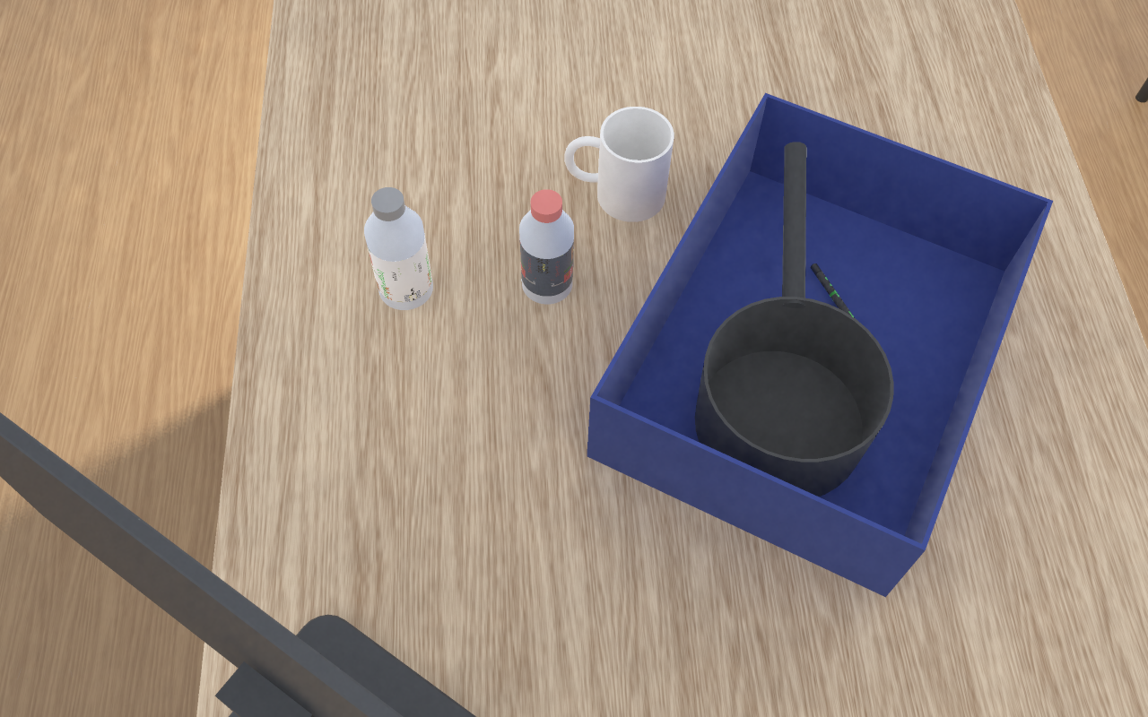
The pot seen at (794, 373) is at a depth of 108.1 centimeters.
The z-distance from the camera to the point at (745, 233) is 117.1 centimeters.
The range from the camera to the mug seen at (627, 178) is 111.9 centimeters.
